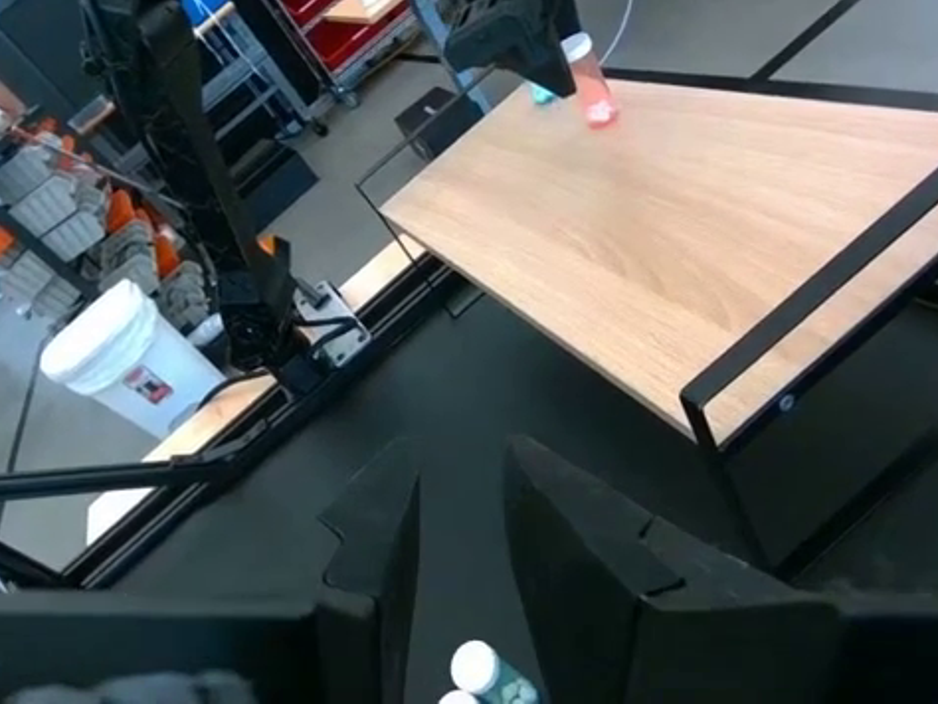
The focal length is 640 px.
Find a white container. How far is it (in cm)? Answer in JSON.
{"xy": [119, 356], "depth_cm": 229.6}
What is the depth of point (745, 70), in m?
2.145
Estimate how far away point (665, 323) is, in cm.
30.8
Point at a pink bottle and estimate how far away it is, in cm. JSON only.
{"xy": [594, 93], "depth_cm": 45.6}
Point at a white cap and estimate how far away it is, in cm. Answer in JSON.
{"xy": [475, 661], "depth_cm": 34.0}
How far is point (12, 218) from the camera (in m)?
2.332
